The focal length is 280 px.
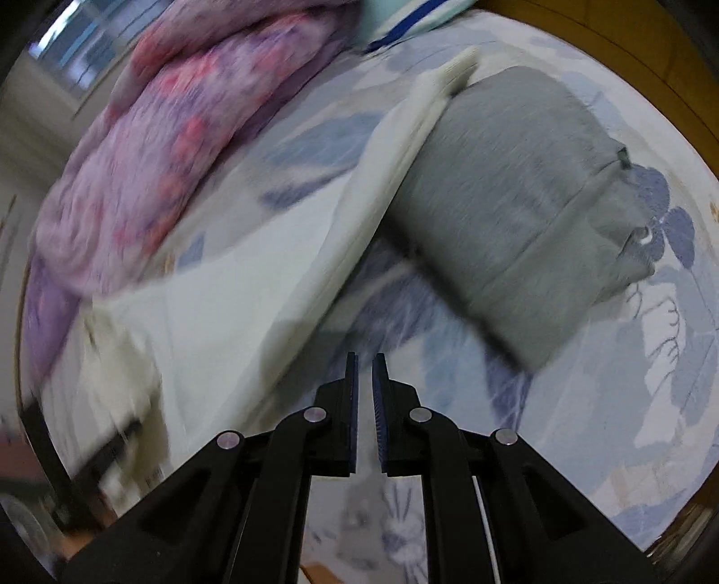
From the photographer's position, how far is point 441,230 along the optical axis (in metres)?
0.166

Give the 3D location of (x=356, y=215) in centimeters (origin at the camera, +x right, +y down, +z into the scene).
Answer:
(-0.2, -5.3, 17.8)

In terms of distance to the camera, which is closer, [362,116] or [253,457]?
[253,457]

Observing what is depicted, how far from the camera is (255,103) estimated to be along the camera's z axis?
1.078 ft

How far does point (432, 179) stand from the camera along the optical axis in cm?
16.3

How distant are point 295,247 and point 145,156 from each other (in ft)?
1.000

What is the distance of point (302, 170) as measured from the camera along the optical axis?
0.967ft

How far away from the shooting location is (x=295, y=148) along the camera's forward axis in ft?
1.017

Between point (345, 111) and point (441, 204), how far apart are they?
242 millimetres

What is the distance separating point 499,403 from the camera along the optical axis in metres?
0.174

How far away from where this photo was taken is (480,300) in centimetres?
16.7

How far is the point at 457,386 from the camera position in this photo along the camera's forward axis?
188 mm

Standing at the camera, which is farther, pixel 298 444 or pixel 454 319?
pixel 454 319

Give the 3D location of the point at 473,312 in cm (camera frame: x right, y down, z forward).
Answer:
(7.7, 1.2, 17.6)

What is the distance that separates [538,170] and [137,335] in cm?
49.9

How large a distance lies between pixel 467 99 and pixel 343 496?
328 millimetres

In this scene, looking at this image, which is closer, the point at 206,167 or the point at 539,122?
the point at 539,122

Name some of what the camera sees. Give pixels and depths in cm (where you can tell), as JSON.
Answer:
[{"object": "folded grey garment", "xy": [517, 216], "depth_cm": 14.8}, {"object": "bedsheet", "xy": [629, 404]}]
